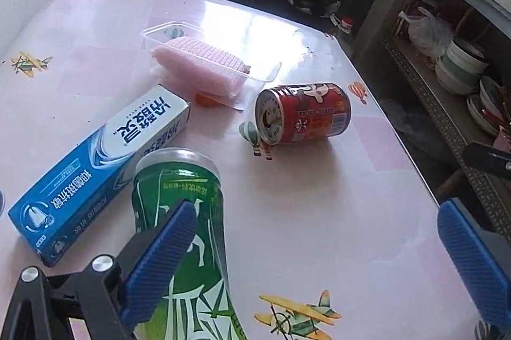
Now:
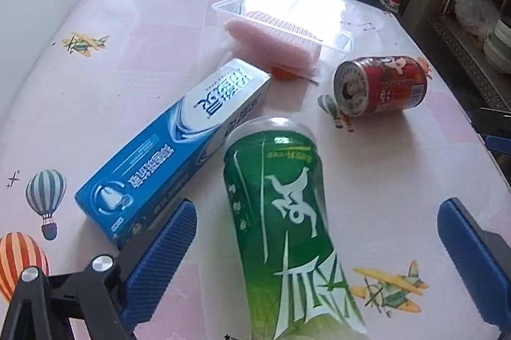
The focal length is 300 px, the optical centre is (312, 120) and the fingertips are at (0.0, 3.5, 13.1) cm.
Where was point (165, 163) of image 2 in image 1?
[83, 187]
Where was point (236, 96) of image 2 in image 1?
[154, 124]
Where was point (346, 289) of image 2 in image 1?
[232, 317]
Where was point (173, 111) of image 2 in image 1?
[95, 137]
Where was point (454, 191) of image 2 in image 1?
[378, 219]
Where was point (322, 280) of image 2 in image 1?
[206, 308]
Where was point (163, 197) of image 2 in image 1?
[82, 219]
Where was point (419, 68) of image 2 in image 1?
[343, 95]
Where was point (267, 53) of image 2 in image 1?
[191, 80]
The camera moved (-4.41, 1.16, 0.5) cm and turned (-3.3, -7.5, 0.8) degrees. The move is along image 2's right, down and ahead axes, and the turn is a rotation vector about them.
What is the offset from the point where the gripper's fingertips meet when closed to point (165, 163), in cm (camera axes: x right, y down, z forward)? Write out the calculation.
In image 1: (83, 187)
Lens distortion: too large to triangulate
Depth: about 19.2 cm
Right of the camera: about -10.4 cm
Down from the camera: about 3.1 cm
From the fingertips = (right, down, depth) - fingertips = (-10.4, 3.1, 19.2) - (0.0, 3.5, 13.1) = (-10.4, -0.4, 6.1) cm
Between the fingers? no
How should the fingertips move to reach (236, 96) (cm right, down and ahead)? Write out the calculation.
In image 1: (154, 124)
Lens distortion: too large to triangulate
Depth: about 25.5 cm
Right of the camera: about -6.7 cm
Down from the camera: about -2.1 cm
From the fingertips = (right, down, depth) - fingertips = (-6.7, -2.1, 25.5) - (0.0, 3.5, 13.1) = (-6.7, -5.6, 12.4) cm
Between the fingers? no
